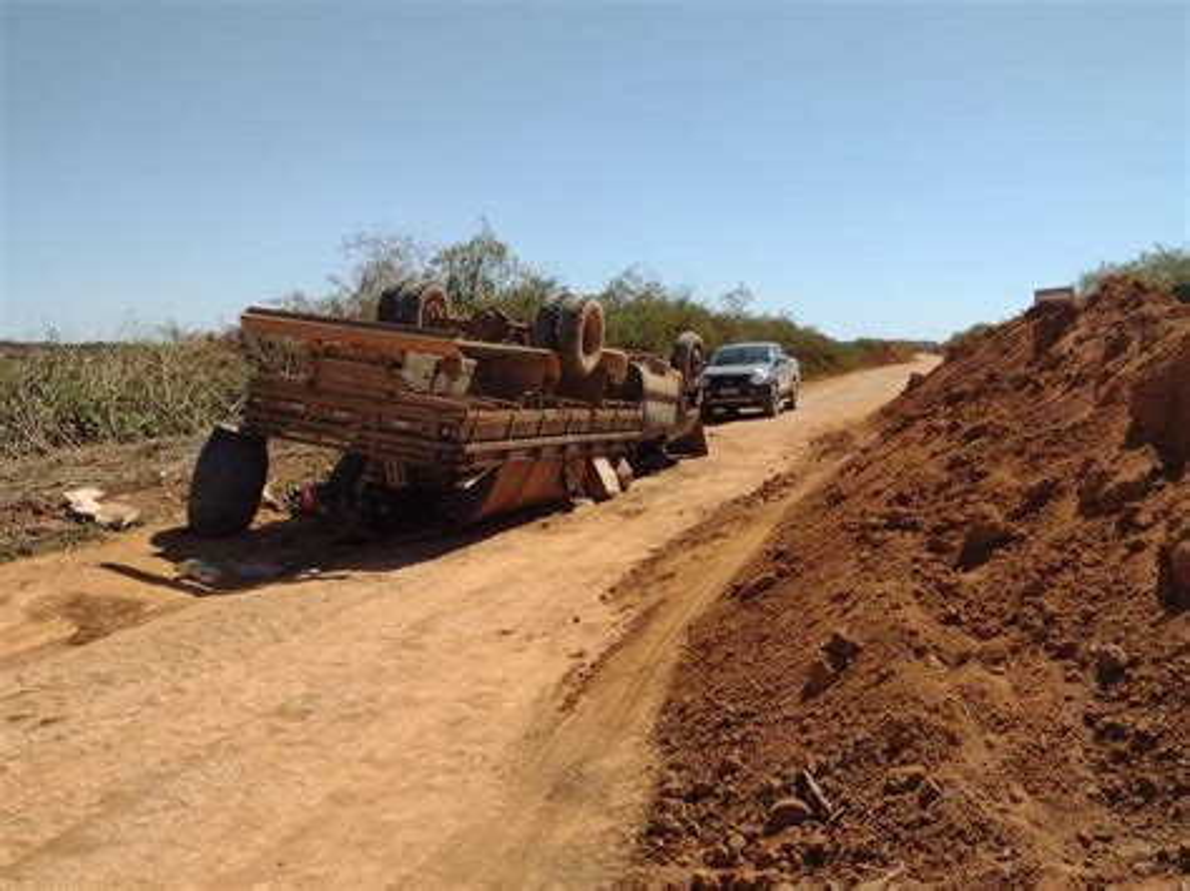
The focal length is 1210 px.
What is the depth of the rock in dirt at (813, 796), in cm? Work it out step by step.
Edge pixels: (797, 772), (829, 818)
True size ≈ 24.9 cm
Apparent size = √((829 − 797)² + (818 − 772)²) = 56 px
Depth = focal length × true size / apparent size = 1210 × 24.9 / 56 = 538.0 cm
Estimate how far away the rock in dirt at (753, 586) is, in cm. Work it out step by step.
Edge pixels: (735, 596), (776, 576)
True size ≈ 32.5 cm
Apparent size = √((776 − 735)² + (596 − 576)²) = 46 px
Depth = focal length × true size / apparent size = 1210 × 32.5 / 46 = 854.9 cm
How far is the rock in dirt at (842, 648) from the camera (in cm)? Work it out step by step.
Edge pixels: (828, 635), (853, 663)
True size ≈ 19.5 cm
Apparent size = √((853 − 828)² + (663 − 635)²) = 38 px
Depth = focal length × true size / apparent size = 1210 × 19.5 / 38 = 620.9 cm
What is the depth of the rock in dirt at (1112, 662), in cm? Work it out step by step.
Edge pixels: (1108, 643), (1108, 685)
True size ≈ 19.2 cm
Apparent size = 685 − 643 = 42 px
Depth = focal length × true size / apparent size = 1210 × 19.2 / 42 = 553.1 cm
